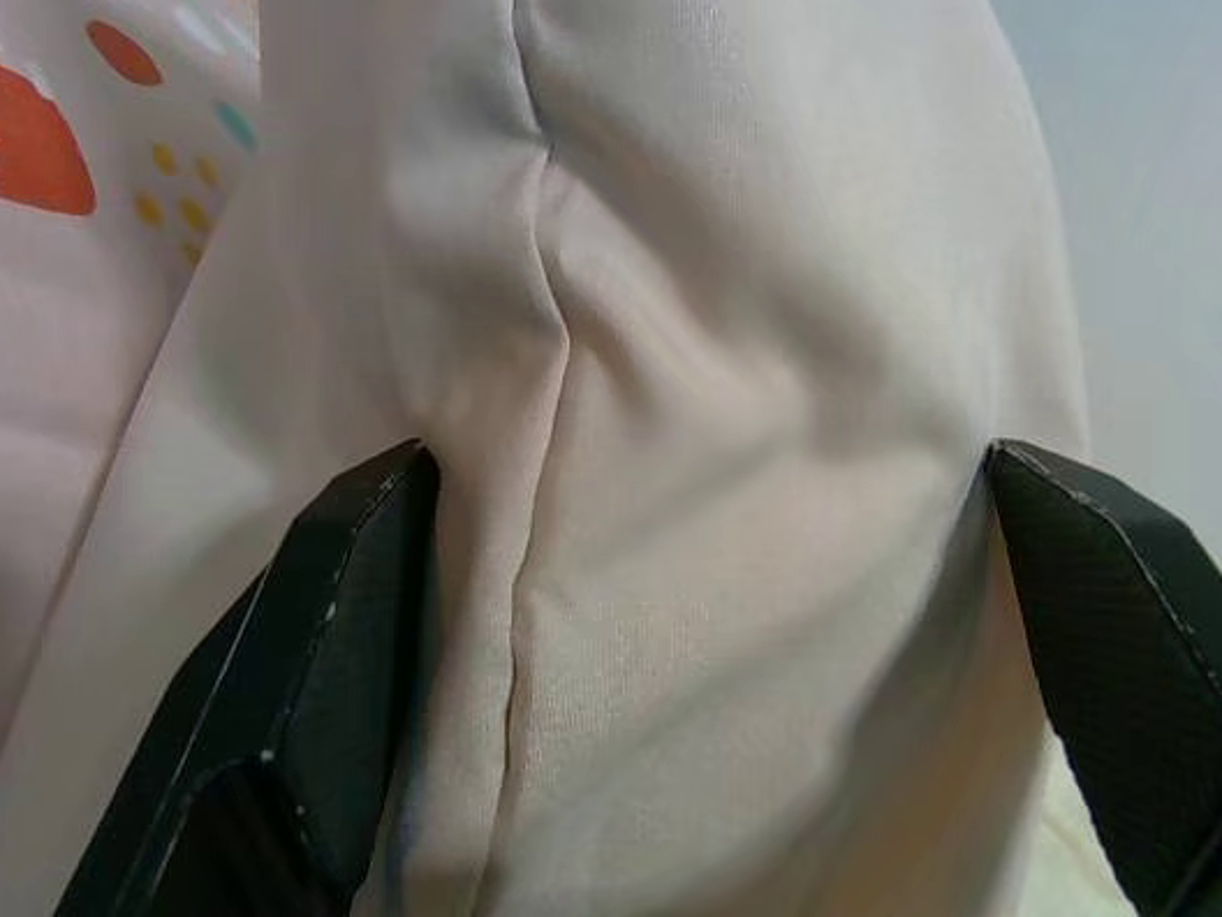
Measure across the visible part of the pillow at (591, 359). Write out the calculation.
Actual size: about 13.7 cm
Edges: (159, 359), (1076, 361)
Size in pixels = sqrt((1076 - 159)^2 + (361 - 359)^2) = 917 px
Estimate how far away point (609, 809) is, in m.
0.09
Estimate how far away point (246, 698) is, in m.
0.07
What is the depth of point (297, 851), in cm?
6.9
